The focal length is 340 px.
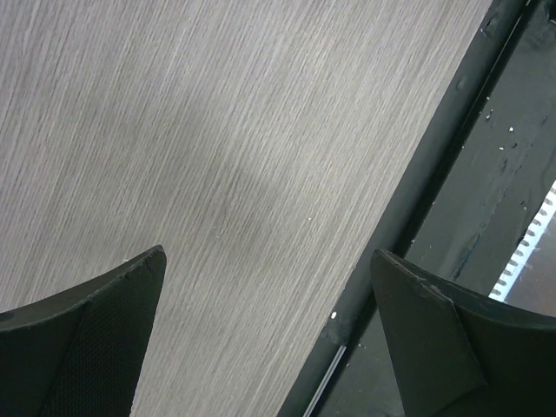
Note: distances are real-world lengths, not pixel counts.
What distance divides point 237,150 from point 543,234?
0.990 ft

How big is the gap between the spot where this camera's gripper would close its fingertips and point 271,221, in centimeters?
11.9

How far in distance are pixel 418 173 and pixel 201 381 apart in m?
0.25

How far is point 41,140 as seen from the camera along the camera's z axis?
22.3 centimetres

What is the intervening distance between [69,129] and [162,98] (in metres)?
0.06

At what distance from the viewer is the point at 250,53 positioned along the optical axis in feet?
0.78

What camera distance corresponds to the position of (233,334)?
282mm

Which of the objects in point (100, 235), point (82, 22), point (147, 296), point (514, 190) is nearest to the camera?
point (147, 296)

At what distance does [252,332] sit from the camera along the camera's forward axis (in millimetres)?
286

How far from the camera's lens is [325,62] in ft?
0.82

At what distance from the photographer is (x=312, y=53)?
0.25 metres

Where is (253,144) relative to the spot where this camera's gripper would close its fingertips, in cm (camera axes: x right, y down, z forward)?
(-1.6, -6.7, 10.3)

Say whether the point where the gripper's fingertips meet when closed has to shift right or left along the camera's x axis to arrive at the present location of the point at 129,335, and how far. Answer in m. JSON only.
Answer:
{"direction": "left", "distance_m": 0.045}

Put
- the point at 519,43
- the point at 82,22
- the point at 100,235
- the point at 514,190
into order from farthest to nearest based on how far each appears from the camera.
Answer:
1. the point at 514,190
2. the point at 519,43
3. the point at 100,235
4. the point at 82,22

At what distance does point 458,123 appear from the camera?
289 millimetres

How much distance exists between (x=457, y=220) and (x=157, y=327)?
0.885 ft

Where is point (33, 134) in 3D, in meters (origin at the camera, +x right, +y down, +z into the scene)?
(-0.161, -0.050, 0.221)

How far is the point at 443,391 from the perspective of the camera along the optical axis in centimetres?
8.8

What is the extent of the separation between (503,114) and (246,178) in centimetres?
22.7

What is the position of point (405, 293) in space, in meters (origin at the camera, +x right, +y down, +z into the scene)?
(0.041, 0.027, 0.111)

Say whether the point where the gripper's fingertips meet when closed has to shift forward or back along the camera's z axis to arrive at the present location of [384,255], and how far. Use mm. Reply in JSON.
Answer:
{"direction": "back", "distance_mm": 18}

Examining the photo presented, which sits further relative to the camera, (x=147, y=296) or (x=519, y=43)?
(x=519, y=43)

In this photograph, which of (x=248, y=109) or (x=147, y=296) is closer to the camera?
(x=147, y=296)

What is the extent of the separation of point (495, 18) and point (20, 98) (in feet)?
1.17

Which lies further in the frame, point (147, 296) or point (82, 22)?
point (82, 22)

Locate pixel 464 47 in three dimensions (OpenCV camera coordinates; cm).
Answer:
(14.9, -13.1, 27.0)

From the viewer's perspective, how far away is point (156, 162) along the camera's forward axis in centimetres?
24.1
